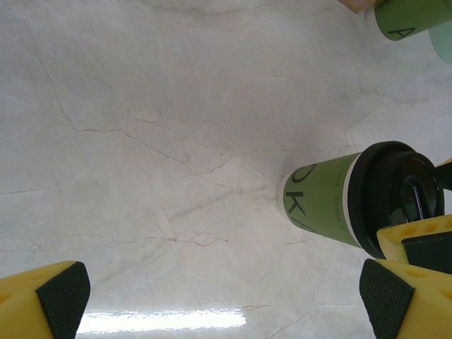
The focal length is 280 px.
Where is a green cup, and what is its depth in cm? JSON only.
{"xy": [344, 198], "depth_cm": 19.6}
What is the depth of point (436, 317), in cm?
6.2
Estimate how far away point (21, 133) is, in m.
0.197
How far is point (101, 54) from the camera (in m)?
0.225
